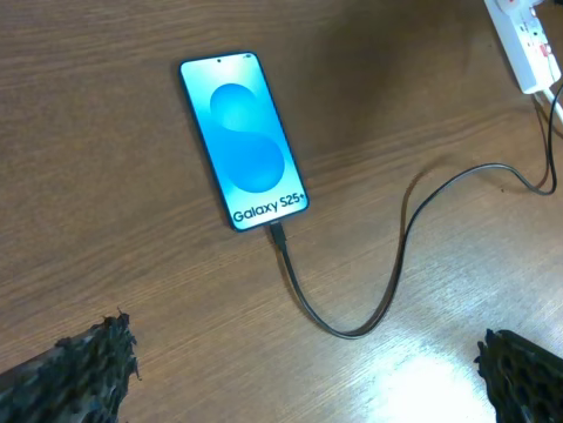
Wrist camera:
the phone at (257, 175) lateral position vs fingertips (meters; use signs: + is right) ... -0.05
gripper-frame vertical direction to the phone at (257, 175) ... down
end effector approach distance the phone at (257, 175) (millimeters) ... 252
